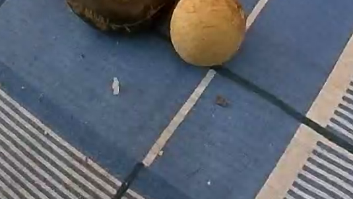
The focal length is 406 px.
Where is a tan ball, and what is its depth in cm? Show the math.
Location: (208, 26)
Edge pixels: (169, 28), (246, 28)
Span in pixels = 246 − 169 = 77 px
Actual span ≈ 2.5 cm
Depth = focal length × actual span ÷ span in pixels = 406 × 2.5 ÷ 77 = 13.2 cm
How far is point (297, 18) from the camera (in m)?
0.15
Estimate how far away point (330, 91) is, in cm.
13.8
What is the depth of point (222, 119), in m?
0.14
